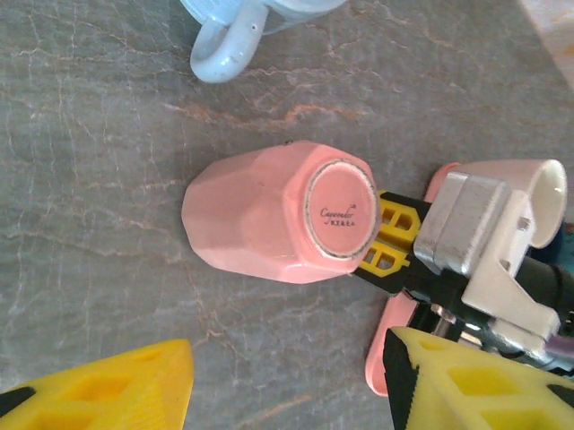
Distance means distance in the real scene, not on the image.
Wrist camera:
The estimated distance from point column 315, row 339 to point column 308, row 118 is 200 millimeters.
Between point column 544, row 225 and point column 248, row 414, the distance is 324 millimeters.
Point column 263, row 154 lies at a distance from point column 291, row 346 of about 202 millimeters.
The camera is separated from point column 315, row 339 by 330 millimeters.
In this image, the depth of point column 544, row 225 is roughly 333 millimeters.
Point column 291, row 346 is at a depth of 315 millimeters.
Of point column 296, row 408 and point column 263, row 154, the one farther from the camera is point column 296, row 408.
